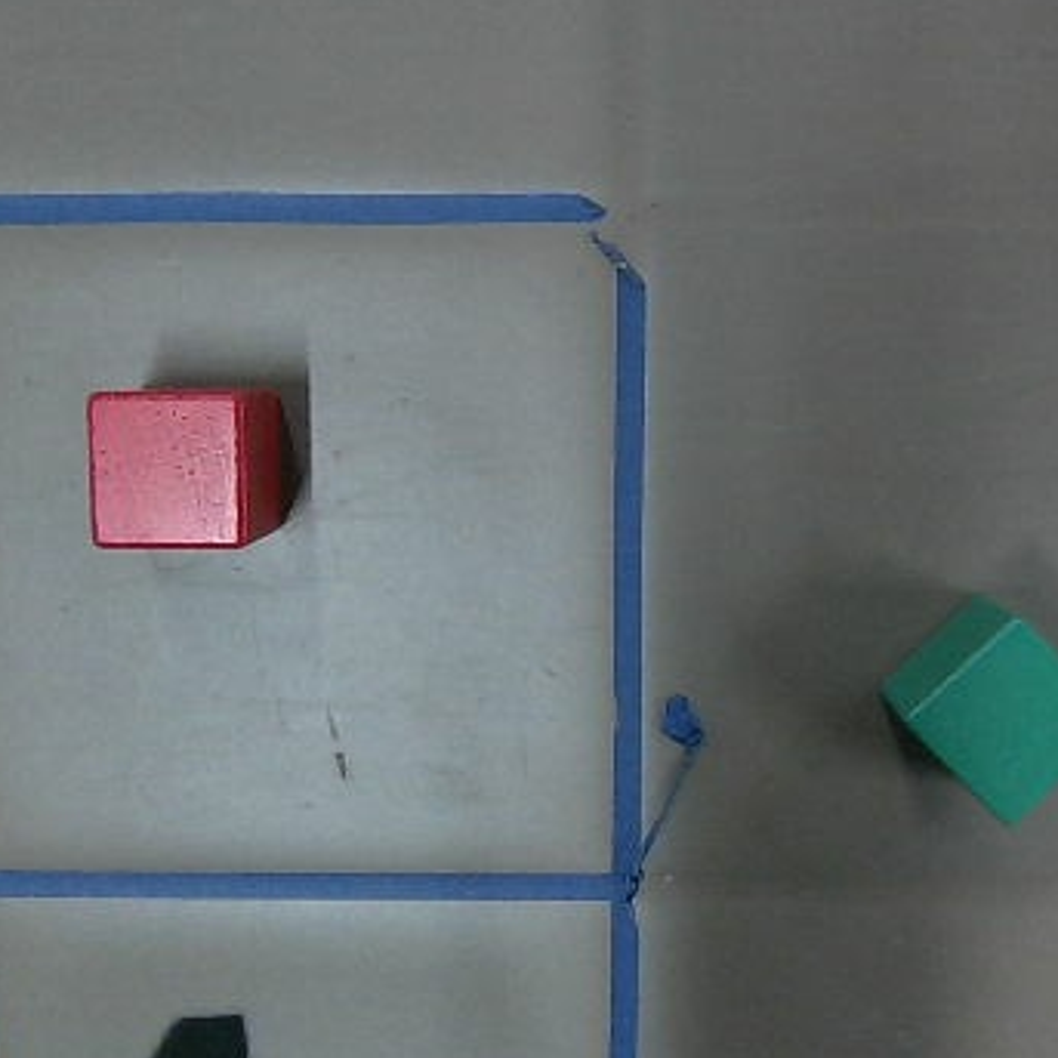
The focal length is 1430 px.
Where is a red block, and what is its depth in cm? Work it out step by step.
Position in the image: (189, 464)
Edge pixels: (90, 468), (291, 468)
Span in the image = 291 - 90 = 201 px
Actual span: about 6.7 cm
Depth = focal length * actual span / span in the image = 1430 * 6.7 / 201 = 47.7 cm
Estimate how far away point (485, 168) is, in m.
0.479
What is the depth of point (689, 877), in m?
0.507
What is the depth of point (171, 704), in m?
0.504
